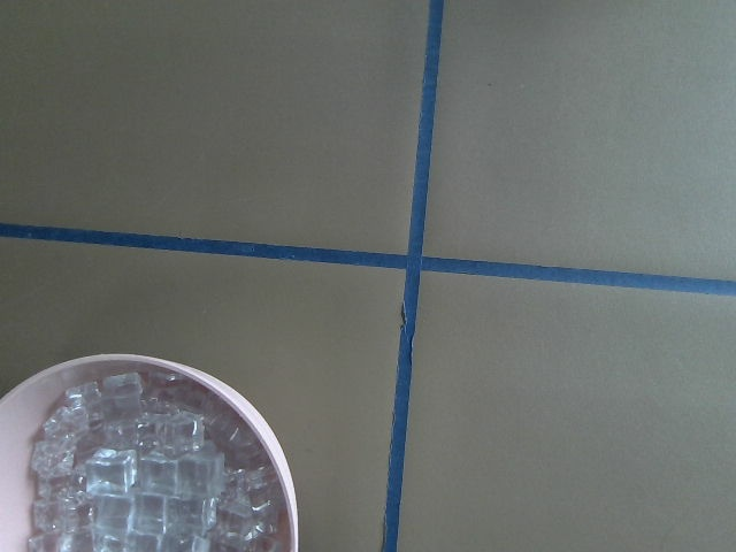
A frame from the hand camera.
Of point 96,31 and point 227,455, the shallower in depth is point 227,455.
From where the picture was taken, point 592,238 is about 376 millimeters away.
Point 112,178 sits 401 millimeters from the camera.
